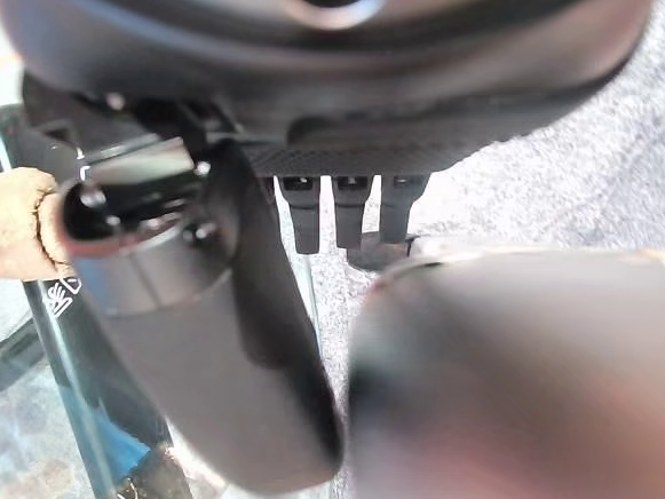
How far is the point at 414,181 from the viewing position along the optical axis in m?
0.114

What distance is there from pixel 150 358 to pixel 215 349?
0.039 ft

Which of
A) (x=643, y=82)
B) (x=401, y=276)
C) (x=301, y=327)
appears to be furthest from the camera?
(x=643, y=82)

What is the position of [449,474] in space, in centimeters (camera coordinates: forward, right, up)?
(7.5, 2.6, -5.0)

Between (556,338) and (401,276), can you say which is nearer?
(556,338)

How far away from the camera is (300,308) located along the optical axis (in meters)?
0.082

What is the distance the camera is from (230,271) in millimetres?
63

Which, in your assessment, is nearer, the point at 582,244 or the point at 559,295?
the point at 559,295

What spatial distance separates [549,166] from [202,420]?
0.674 meters

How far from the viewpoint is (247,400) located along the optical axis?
0.247 ft

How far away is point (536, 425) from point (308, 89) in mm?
112

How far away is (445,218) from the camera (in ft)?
2.039

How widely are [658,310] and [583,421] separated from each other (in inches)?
1.90

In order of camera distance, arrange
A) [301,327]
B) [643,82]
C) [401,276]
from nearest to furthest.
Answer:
[301,327], [401,276], [643,82]

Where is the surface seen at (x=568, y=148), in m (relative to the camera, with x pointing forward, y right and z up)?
(0.595, 0.385, 0.165)

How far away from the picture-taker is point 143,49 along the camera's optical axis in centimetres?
5.0

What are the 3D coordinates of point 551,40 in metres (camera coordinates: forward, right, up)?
(0.054, 0.032, 0.030)

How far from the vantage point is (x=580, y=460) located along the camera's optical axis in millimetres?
92

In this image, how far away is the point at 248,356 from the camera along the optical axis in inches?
2.76

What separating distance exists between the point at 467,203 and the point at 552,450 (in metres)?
0.566

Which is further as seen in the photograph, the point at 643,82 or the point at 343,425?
the point at 643,82

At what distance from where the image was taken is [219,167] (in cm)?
6.3
